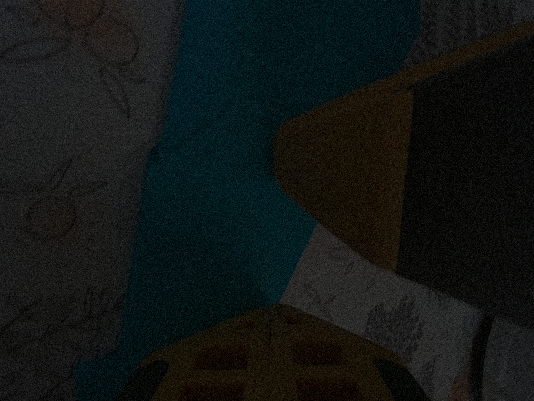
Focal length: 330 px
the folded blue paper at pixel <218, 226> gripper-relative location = 0.013m to the left / 0.031m up / 0.002m forward
